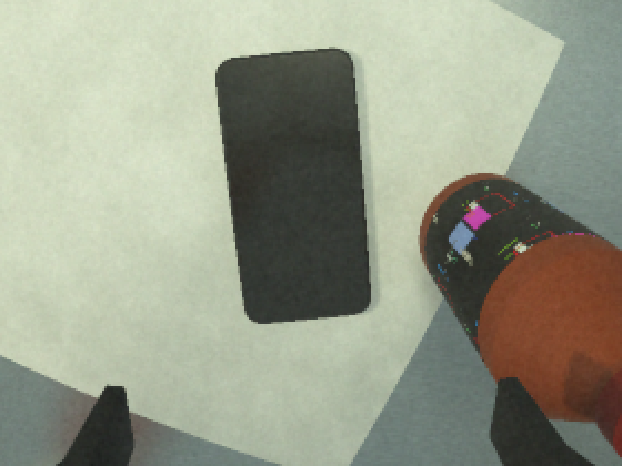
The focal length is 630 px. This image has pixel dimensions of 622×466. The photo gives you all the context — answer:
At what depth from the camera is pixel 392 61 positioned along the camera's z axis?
0.993 ft

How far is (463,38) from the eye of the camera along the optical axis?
11.83 inches

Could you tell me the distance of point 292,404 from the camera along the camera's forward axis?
35.8cm

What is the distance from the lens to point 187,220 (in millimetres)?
323

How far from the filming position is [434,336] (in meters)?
0.350

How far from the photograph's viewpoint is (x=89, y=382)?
1.148 ft

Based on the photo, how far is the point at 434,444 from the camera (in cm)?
37.3
